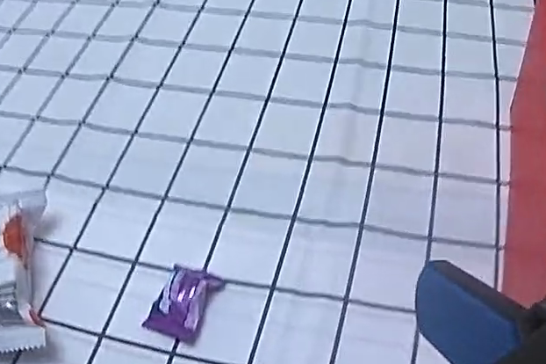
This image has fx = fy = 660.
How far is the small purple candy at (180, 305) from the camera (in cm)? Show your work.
Actual size ≈ 3.4 cm
Edge pixels: (166, 335), (199, 270)
Apparent size = √((199 − 166)² + (335 − 270)²) = 73 px
Depth = focal length × actual size / apparent size = 660 × 3.4 / 73 = 30.7 cm
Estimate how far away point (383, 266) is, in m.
0.298
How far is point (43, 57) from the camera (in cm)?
45.4
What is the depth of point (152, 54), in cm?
43.9
